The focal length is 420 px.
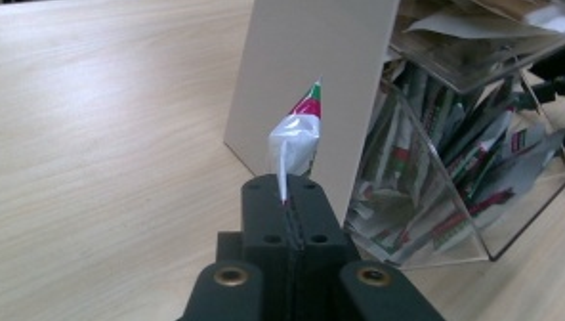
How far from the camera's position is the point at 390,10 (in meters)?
0.190

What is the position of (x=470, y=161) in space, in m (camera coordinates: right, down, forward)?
(0.088, 0.001, 0.206)

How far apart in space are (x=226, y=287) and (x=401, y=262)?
0.671ft

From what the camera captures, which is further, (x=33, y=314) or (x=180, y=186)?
(x=180, y=186)

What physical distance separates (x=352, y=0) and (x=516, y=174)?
128mm

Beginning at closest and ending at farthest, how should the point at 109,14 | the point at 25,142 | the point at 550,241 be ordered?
the point at 25,142, the point at 550,241, the point at 109,14

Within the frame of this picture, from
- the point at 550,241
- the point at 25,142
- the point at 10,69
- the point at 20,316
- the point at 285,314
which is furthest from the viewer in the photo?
the point at 550,241

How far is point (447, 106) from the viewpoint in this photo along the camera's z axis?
0.723ft

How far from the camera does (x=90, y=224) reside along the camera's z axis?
0.771 ft

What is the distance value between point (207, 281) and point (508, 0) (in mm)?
161

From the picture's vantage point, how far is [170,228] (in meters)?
0.251

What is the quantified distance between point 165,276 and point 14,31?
271mm

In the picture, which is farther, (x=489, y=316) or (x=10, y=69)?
(x=10, y=69)

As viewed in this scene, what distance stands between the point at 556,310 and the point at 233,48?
1.147 ft

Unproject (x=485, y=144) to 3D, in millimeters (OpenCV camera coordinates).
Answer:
(94, -7, 205)

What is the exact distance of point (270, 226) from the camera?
87 mm

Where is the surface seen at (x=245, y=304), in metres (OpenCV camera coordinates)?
(-0.006, 0.023, 0.063)

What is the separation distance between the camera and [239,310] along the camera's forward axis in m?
0.062

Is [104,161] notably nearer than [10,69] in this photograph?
Yes

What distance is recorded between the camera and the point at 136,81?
13.60 inches

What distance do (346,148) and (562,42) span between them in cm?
10.3

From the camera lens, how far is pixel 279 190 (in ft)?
0.360

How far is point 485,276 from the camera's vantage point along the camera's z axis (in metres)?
0.300
